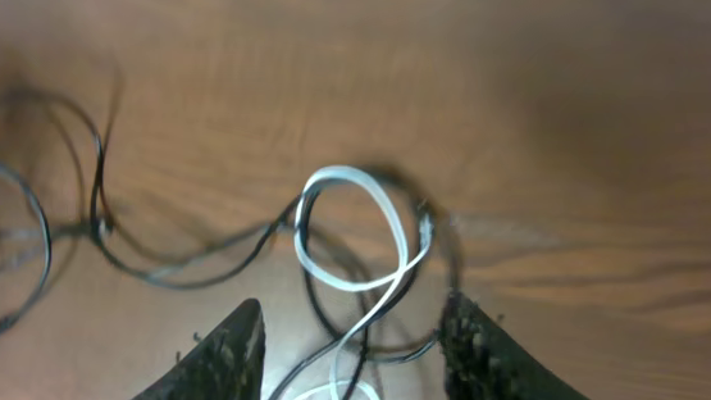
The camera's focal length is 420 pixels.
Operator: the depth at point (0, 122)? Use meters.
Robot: 0.437 meters
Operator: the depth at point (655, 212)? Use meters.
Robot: 0.324 meters
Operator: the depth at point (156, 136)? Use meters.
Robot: 0.404 meters
